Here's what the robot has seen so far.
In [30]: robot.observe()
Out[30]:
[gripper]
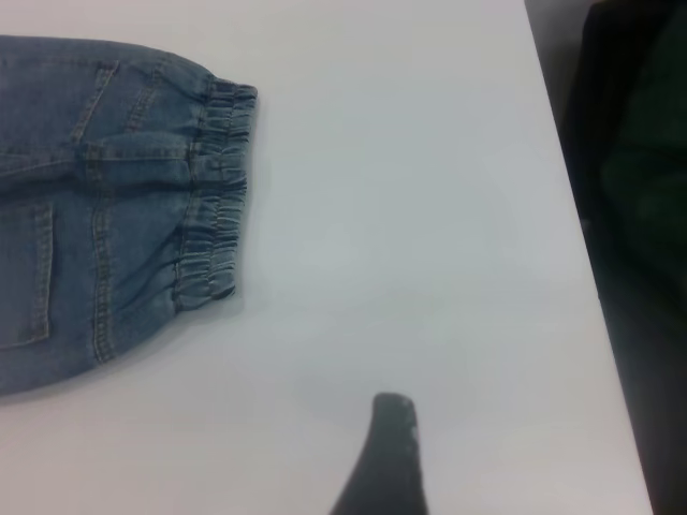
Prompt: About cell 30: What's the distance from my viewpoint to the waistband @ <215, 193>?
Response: 20.5in.

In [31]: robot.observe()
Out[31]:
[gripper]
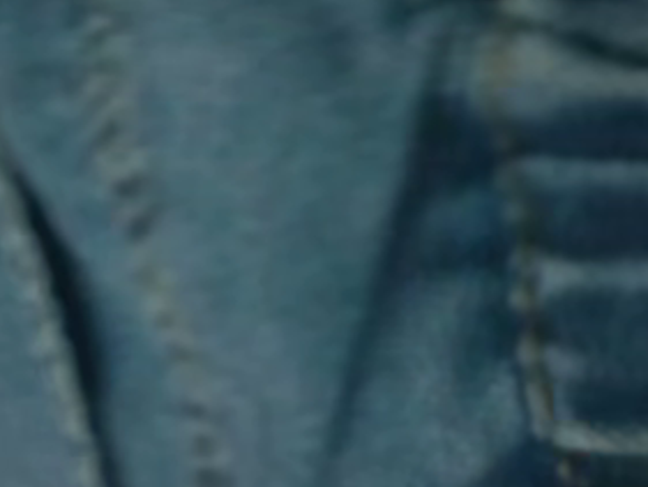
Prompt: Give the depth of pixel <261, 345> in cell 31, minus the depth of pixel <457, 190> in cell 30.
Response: -13.8in.

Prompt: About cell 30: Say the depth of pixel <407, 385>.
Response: 17.2in.

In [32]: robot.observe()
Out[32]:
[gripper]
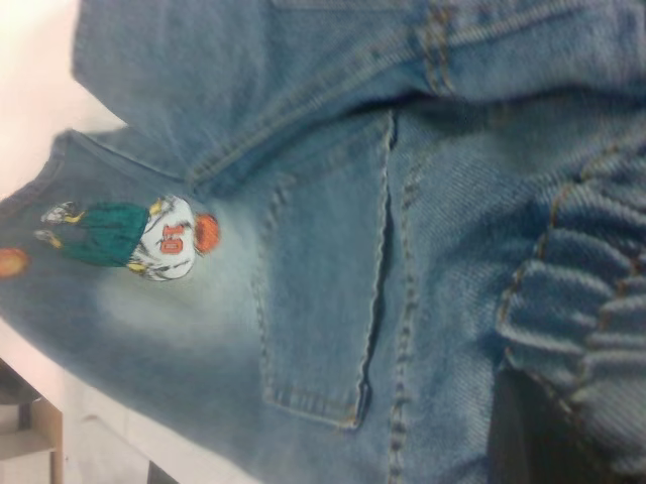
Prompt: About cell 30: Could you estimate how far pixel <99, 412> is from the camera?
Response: 17.0in.

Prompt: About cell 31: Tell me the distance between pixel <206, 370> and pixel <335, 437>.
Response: 1.1in.

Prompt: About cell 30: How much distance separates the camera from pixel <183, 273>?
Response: 18.8in.

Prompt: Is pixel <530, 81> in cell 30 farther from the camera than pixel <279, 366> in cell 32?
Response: Yes.

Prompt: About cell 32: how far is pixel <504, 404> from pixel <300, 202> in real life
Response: 8.8in.

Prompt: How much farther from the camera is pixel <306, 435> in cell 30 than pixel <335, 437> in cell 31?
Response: 10.0in.

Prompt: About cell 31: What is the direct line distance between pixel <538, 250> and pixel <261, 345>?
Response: 1.9in.

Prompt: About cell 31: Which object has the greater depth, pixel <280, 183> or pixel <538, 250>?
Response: Pixel <280, 183>.

